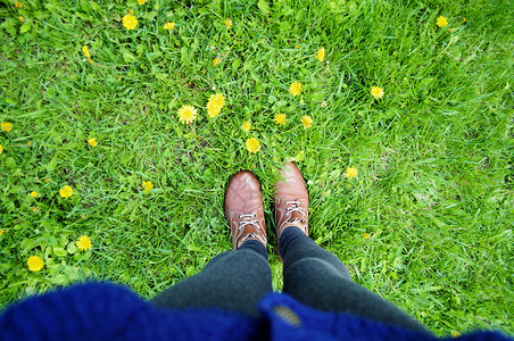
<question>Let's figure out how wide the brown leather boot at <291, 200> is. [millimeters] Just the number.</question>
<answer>90</answer>
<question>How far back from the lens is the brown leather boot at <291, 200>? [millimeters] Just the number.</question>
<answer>884</answer>
